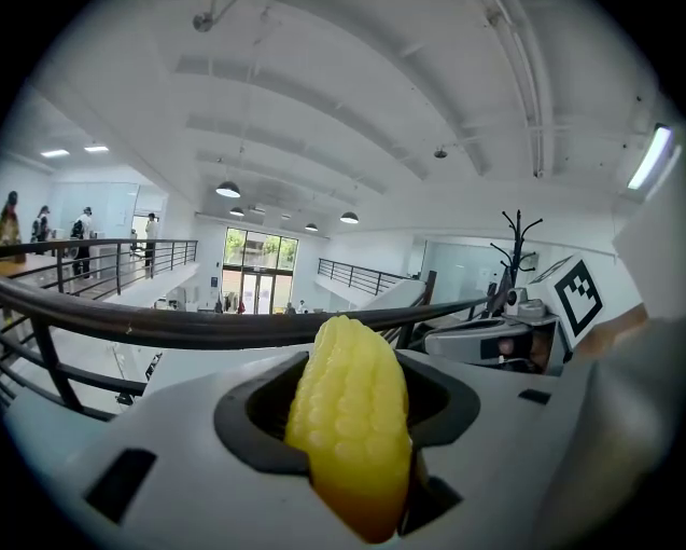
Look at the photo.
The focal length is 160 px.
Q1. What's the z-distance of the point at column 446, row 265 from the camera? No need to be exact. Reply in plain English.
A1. Around 488 centimetres.

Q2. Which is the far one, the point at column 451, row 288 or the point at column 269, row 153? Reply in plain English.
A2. Looks like the point at column 451, row 288.

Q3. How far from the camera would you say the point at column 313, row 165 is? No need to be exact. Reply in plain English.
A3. It's about 385 centimetres away.

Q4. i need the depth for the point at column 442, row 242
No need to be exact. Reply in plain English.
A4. About 501 centimetres from the camera.

